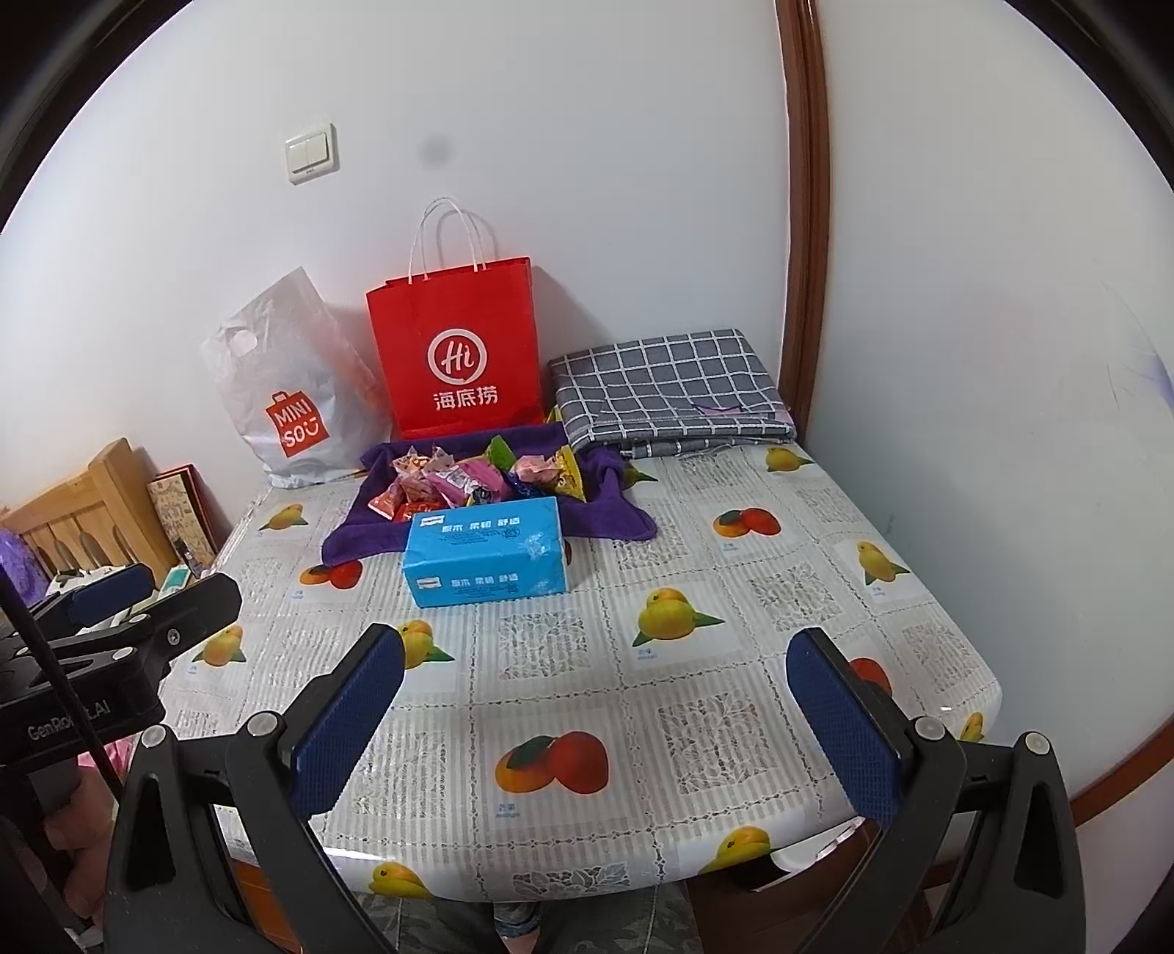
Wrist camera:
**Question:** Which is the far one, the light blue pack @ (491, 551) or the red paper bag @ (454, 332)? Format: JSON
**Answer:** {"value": "red paper bag"}

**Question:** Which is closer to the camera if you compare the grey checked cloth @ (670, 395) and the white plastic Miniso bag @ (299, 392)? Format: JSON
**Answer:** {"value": "white plastic Miniso bag"}

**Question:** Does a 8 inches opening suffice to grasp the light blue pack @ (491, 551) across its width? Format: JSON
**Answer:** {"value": true}

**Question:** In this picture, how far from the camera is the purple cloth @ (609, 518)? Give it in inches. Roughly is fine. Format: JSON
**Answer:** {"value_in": 19}

